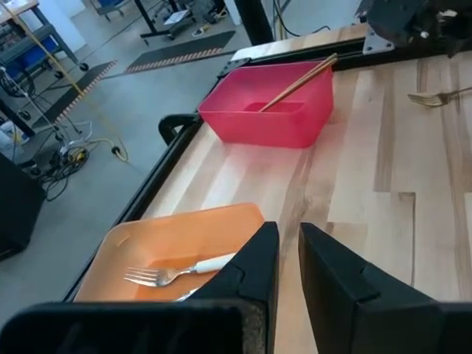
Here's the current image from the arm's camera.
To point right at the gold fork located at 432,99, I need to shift 22 centimeters right and 1 centimeter up.
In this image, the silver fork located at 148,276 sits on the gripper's left.
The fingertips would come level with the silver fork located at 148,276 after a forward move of 21 centimeters.
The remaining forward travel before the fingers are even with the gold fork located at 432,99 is 34 centimeters.
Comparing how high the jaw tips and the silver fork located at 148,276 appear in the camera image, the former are higher.
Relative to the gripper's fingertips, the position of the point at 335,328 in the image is lower.
